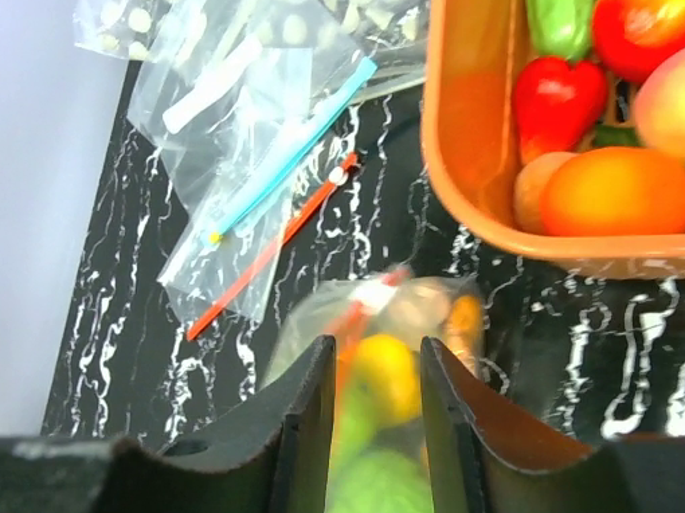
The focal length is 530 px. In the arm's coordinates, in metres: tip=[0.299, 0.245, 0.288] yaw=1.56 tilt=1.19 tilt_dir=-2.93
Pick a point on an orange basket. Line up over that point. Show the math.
Orange basket: at (465, 114)
Going straight down, the gripper lands at: (566, 389)
Offset right in the image ≈ -0.017 m
Offset up in the image ≈ 0.153 m
Image right, in the arm's axes = (cos(yaw), sin(yaw)) = (cos(1.56), sin(1.56)) = (0.011, 1.000)
Image up, in the arm's axes = (-sin(yaw), cos(yaw)) = (-1.000, 0.011)
Move = offset right × image right + offset up × image up = -0.017 × (0.011, 1.000) + 0.153 × (-1.000, 0.011) = (-0.153, -0.015) m
Goal = tip + move = (0.299, 0.245) + (-0.153, -0.015) = (0.146, 0.230) m
Distance to move = √((-0.153)² + (-0.015)²) = 0.154 m
Already lined up (within 0.02 m)? 0.154 ≥ 0.02, so no
